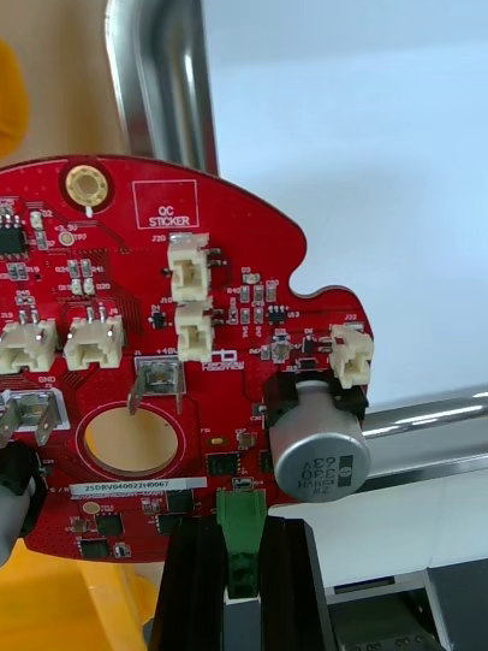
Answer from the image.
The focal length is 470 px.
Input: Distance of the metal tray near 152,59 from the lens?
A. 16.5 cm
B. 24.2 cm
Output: A
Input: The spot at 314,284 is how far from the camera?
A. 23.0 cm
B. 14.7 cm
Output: A
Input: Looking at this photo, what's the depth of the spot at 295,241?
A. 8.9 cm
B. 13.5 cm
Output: A
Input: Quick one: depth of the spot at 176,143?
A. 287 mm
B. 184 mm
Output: B
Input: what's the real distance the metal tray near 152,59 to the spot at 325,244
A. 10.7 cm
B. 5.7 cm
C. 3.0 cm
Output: A
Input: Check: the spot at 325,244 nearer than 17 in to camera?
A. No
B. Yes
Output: B
